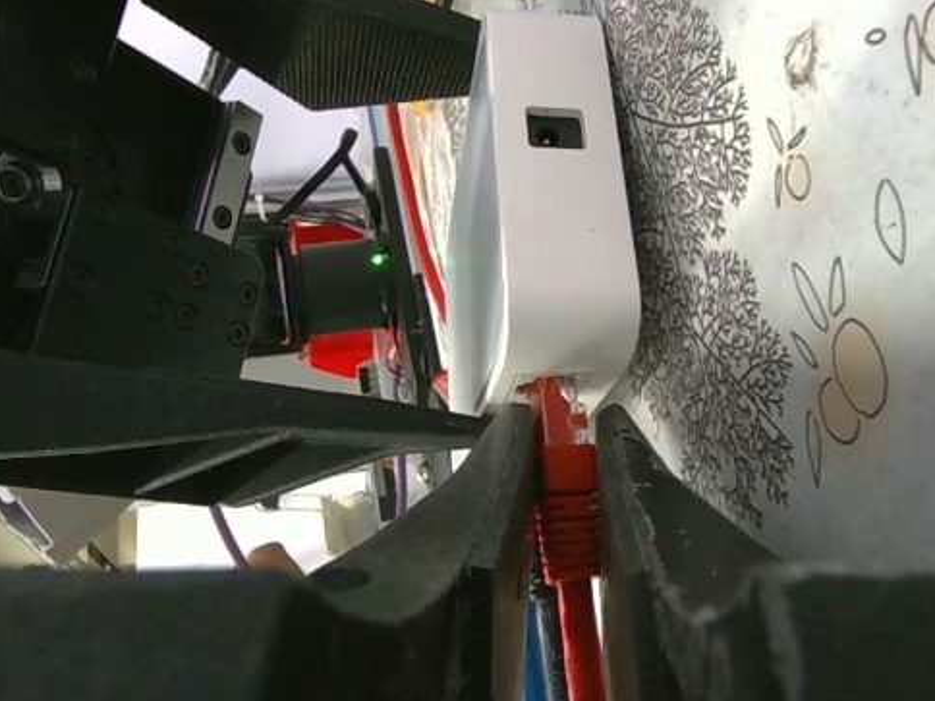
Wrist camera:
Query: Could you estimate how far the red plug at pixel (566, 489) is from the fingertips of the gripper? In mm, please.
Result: 21
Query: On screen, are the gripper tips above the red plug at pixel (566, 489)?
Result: yes
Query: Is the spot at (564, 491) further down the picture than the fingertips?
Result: yes
